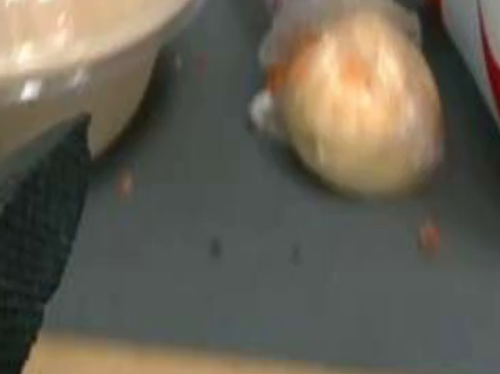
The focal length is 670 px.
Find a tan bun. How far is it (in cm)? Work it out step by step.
Location: (359, 101)
Edges: (293, 144), (432, 75)
Apparent size = √((432 - 293)² + (144 - 75)²) = 155 px
Actual size ≈ 7.0 cm
Depth = focal length × actual size / apparent size = 670 × 7.0 / 155 = 30.3 cm
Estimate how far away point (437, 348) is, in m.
0.235
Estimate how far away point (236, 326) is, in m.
0.239
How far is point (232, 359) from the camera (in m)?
0.226
